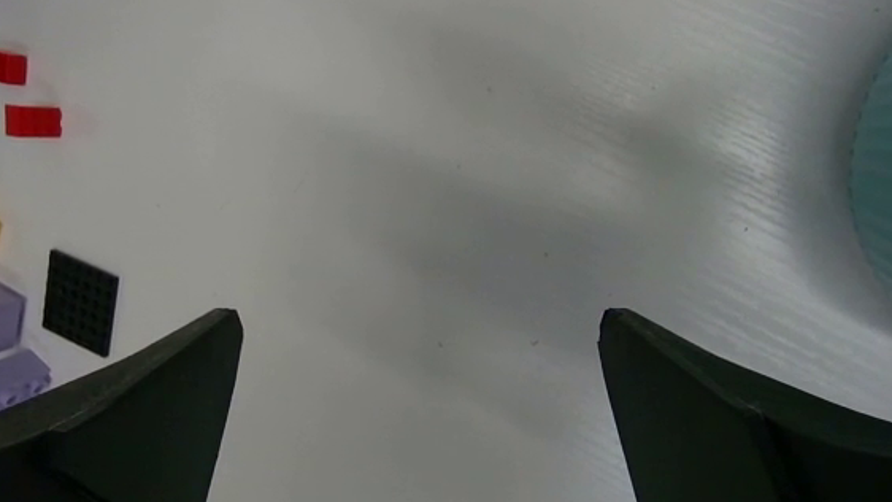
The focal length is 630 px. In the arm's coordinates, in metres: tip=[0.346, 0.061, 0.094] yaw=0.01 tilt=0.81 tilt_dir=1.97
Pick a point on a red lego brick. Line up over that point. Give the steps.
Red lego brick: pixel (24, 121)
Spot straight below the gripper: (519, 258)
Error right in the image ~ -0.246 m
Error up in the image ~ 0.059 m
Image right, in the arm's axes = (cos(yaw), sin(yaw)) = (cos(0.01), sin(0.01)) = (1.000, 0.010)
Image up, in the arm's axes = (-sin(yaw), cos(yaw)) = (-0.010, 1.000)
Move = error right * image right + error up * image up = -0.246 * (1.000, 0.010) + 0.059 * (-0.010, 1.000) = (-0.247, 0.057) m
New position = tip + move = (0.346, 0.061) + (-0.247, 0.057) = (0.099, 0.118) m
Distance to move = sqrt((-0.247)**2 + 0.057**2) = 0.253 m
Lined up before the move (within 0.02 m)? 0.253 >= 0.02, so no
